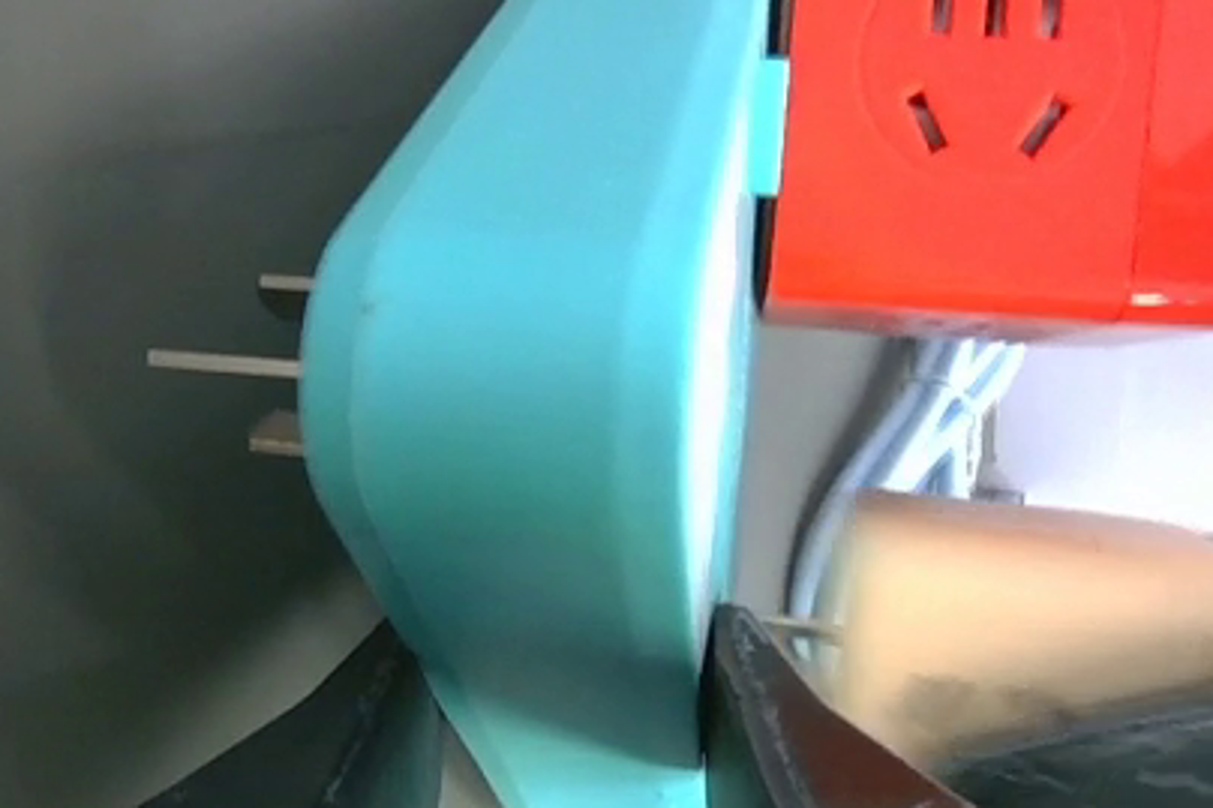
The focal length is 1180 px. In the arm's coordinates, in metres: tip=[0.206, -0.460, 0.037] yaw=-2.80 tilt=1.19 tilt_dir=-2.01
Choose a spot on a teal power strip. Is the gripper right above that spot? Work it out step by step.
Teal power strip: pixel (532, 307)
Going straight down, the gripper lands at: (387, 604)
Gap right in the picture ≈ -0.043 m (as if seen from straight overhead; perspective puts the point's pixel right of the landing spot)
Gap up in the picture ≈ 0.042 m
Picture right, in the arm's axes = (cos(yaw), sin(yaw)) = (cos(-2.80), sin(-2.80)) = (-0.942, -0.335)
Picture up, in the arm's axes = (-sin(yaw), cos(yaw)) = (0.335, -0.942)
Move = gap right × picture right + gap up × picture up = -0.043 × (-0.942, -0.335) + 0.042 × (0.335, -0.942) = (0.055, -0.025) m
Goal = tip + move = (0.206, -0.460) + (0.055, -0.025) = (0.261, -0.485) m
Distance to move = √(0.055² + (-0.025)²) = 0.060 m
Lined up (within 0.02 m)? 0.060 ≥ 0.02, so no
